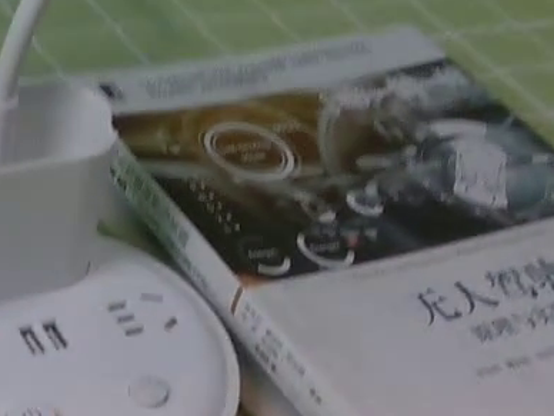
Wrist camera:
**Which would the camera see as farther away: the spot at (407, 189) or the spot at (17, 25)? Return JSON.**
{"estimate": "spot at (407, 189)"}

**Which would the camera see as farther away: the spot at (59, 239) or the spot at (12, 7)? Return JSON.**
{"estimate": "spot at (12, 7)"}

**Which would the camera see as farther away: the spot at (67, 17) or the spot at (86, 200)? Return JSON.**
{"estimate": "spot at (67, 17)"}

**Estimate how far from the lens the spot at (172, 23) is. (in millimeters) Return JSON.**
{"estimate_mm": 654}

